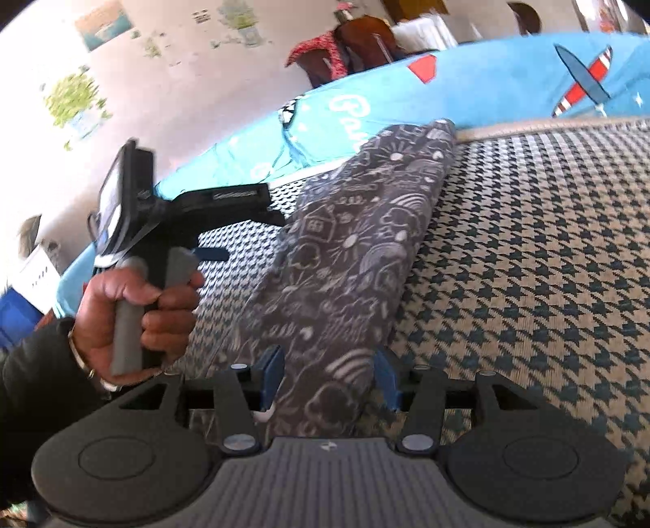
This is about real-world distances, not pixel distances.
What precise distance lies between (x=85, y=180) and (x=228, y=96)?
96.1cm

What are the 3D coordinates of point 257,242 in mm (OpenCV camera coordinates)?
(-123, -69, 516)

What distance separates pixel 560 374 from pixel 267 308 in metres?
0.24

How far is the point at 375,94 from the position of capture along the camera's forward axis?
495 millimetres

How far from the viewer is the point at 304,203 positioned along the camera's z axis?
0.39m

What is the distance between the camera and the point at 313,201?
361mm

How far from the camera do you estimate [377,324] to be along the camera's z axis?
20.7 centimetres

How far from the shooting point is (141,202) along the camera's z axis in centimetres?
18.7

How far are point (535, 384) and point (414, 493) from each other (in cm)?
15.8

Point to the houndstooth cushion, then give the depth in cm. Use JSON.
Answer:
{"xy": [528, 284], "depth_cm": 20.1}

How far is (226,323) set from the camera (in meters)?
0.36

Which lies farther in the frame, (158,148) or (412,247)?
(158,148)

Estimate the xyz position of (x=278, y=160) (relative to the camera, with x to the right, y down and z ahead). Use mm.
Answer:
(-117, -291, 681)

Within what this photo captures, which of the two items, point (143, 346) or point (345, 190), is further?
point (345, 190)

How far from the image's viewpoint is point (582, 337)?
0.478 feet

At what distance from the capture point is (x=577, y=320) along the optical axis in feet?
0.51

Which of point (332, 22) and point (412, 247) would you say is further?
point (332, 22)

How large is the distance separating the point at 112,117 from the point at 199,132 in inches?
20.97
